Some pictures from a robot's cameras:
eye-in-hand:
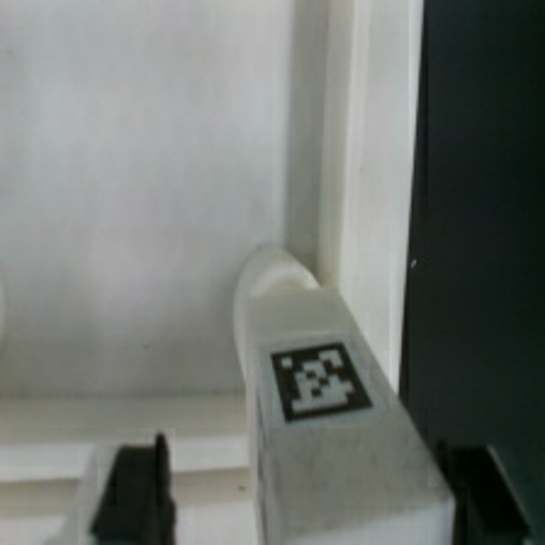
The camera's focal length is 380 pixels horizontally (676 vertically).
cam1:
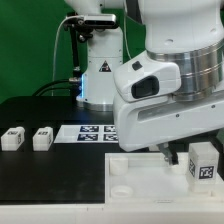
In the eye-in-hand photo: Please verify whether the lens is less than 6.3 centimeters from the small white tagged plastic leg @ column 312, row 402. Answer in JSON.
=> {"value": false}
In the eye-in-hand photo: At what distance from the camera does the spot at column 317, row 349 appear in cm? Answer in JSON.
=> {"value_cm": 10.3}
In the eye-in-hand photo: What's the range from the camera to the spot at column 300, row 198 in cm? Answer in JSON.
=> {"value_cm": 16.1}
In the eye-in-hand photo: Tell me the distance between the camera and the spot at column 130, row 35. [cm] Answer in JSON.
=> {"value_cm": 14.2}
